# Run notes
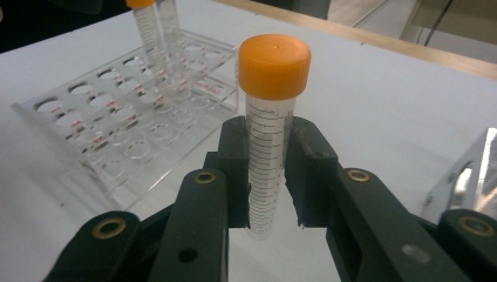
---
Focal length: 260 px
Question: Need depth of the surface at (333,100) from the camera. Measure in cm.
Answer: 29.4 cm

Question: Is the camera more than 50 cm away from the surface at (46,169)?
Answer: no

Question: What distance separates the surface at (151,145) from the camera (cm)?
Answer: 20.4 cm

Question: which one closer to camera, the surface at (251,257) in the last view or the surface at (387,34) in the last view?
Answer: the surface at (251,257) in the last view

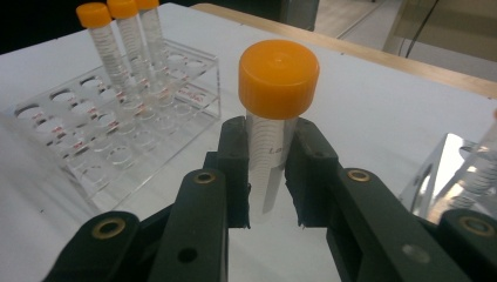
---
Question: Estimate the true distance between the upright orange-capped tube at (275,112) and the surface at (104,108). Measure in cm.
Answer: 16.3 cm

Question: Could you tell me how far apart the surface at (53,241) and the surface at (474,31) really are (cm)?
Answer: 160.5 cm

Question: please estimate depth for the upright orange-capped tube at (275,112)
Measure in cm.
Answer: 6.7 cm

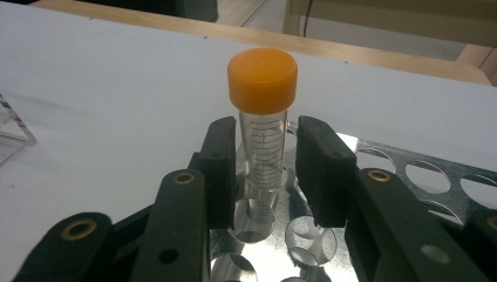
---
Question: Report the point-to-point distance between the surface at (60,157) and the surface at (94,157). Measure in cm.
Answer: 2.8 cm

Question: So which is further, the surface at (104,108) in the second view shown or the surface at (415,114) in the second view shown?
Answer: the surface at (415,114) in the second view shown

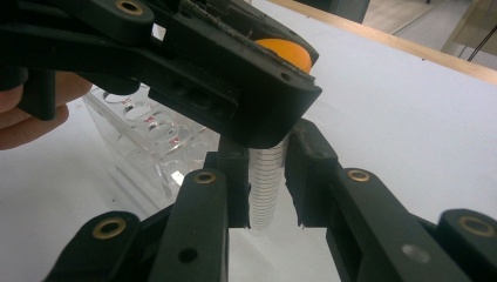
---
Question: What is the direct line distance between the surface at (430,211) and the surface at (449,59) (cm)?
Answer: 33.9 cm

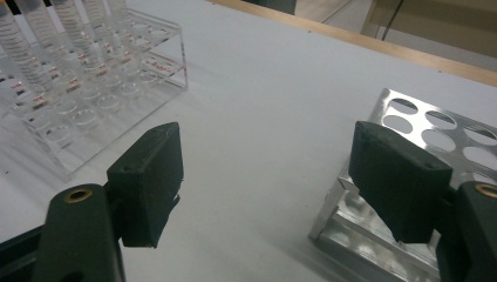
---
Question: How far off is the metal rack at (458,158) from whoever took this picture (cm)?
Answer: 14.3 cm

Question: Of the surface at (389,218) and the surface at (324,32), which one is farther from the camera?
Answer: the surface at (324,32)

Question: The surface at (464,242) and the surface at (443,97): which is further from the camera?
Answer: the surface at (443,97)

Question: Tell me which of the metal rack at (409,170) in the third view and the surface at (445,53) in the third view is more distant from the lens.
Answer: the surface at (445,53) in the third view

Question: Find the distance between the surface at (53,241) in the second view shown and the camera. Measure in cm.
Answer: 18.4 cm

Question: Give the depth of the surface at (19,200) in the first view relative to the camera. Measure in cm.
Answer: 20.3 cm

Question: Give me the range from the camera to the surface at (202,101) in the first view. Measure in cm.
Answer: 24.7 cm

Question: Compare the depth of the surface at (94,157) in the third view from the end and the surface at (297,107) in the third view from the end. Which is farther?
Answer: the surface at (297,107) in the third view from the end

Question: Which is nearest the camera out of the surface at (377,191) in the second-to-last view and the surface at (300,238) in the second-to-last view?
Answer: the surface at (377,191) in the second-to-last view

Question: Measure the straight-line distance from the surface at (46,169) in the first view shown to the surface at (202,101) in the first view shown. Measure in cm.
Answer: 15.1 cm

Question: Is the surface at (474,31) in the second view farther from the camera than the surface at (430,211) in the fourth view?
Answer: yes

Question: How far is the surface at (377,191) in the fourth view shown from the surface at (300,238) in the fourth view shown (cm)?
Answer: 12.4 cm

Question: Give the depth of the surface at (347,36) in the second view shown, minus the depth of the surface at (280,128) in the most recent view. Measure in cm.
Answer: 189.5 cm

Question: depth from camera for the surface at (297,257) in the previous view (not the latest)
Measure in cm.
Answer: 16.8 cm

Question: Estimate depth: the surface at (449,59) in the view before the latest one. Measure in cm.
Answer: 41.1 cm

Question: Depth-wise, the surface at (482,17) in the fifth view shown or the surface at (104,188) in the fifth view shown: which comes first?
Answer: the surface at (104,188) in the fifth view shown

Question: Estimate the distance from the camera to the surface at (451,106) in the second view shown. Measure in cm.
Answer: 31.6 cm

